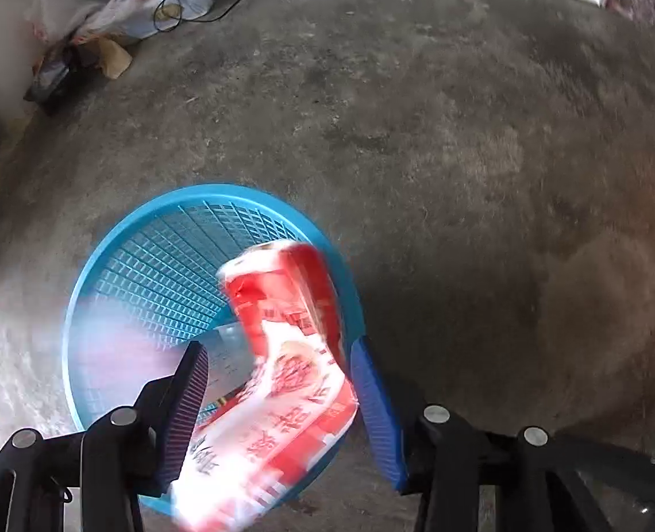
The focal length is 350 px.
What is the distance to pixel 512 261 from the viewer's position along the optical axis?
0.415 m

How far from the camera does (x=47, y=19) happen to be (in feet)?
2.017

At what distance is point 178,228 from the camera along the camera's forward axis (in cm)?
28.2

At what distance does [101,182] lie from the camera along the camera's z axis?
570 mm

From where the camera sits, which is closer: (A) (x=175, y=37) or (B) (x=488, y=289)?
(B) (x=488, y=289)

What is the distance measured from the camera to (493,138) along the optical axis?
0.469m

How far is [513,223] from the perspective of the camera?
428 millimetres

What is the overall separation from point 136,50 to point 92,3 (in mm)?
334

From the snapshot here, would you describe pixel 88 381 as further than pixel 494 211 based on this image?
No

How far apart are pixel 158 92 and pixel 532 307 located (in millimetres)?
775

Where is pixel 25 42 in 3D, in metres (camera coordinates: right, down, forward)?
(-0.899, -0.707, 0.621)

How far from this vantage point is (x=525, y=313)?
1.290 ft

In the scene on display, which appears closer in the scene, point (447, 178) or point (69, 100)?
point (447, 178)

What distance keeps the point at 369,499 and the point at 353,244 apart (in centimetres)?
32.0

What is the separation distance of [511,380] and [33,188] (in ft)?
3.325

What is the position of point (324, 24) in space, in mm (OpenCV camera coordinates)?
(11, -494, 606)

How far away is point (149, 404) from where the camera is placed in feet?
0.258
